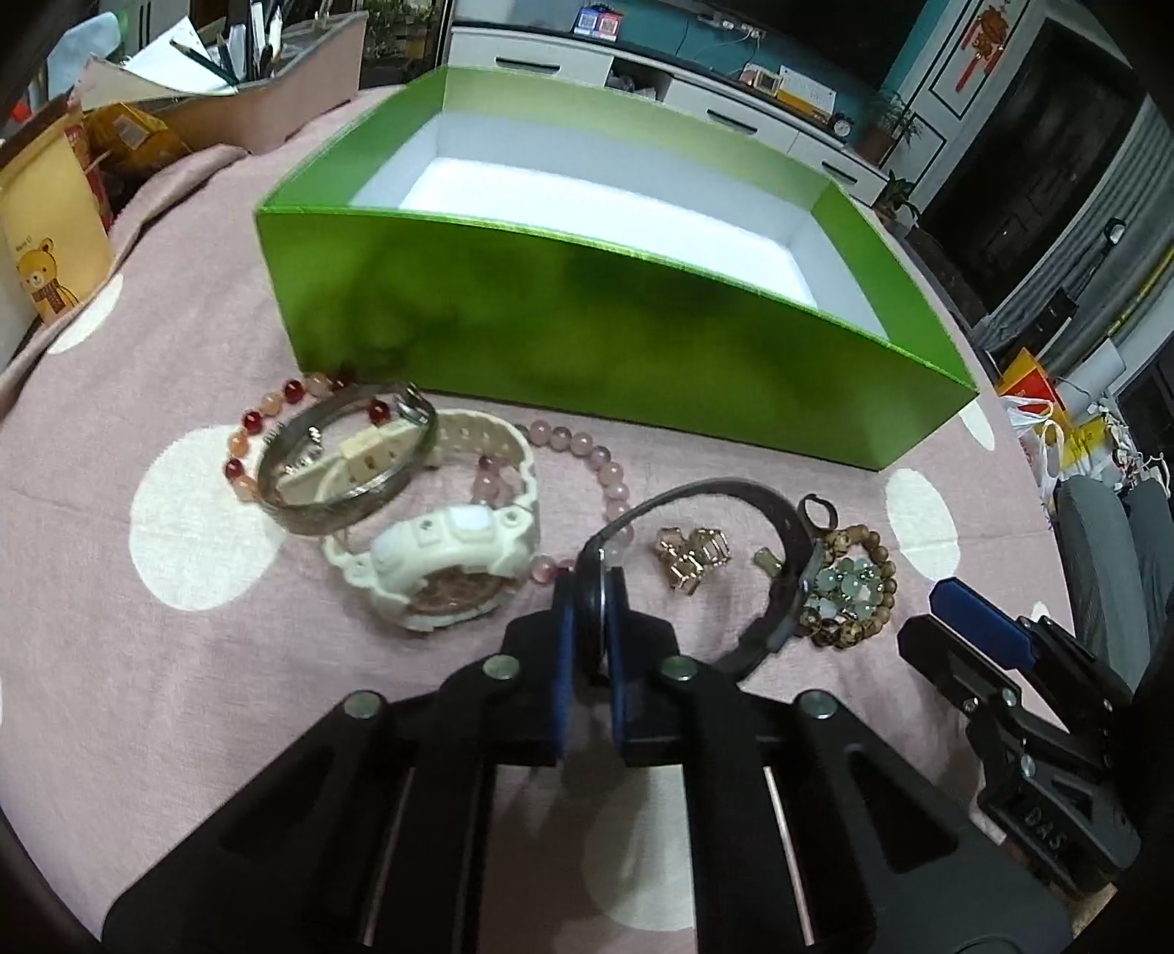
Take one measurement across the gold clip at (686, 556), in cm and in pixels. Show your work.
Physical size: about 2.3 cm
Edges: (662, 567), (725, 539)
Size in the image = sqrt((725 - 662)^2 + (567 - 539)^2) = 69 px
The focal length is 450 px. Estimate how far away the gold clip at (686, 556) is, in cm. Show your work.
Distance = focal length * physical size / size in the image = 450 * 2.3 / 69 = 15.0 cm
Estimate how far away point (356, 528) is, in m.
0.126
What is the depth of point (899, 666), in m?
0.149
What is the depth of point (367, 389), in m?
0.144
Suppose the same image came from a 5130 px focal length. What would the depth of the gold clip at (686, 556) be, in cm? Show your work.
Distance = focal length * physical size / size in the image = 5130 * 2.3 / 69 = 171.0 cm
